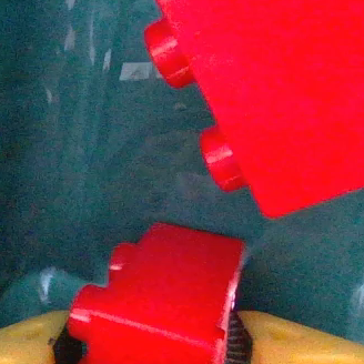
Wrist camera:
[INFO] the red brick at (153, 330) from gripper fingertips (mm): 28
